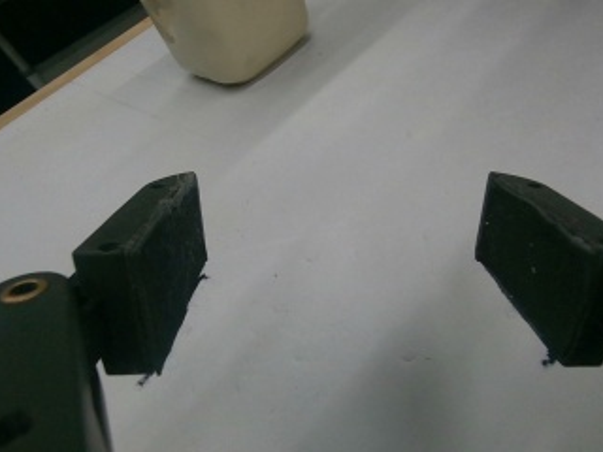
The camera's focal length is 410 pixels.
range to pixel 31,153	30.6 centimetres
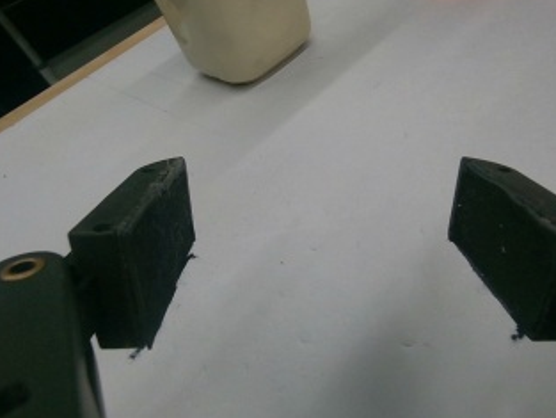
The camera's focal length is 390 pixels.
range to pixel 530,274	7.6 centimetres
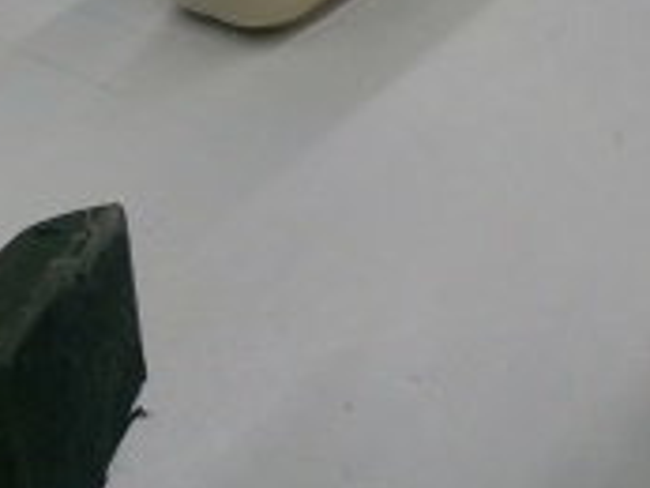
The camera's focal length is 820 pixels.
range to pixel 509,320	16.5 centimetres
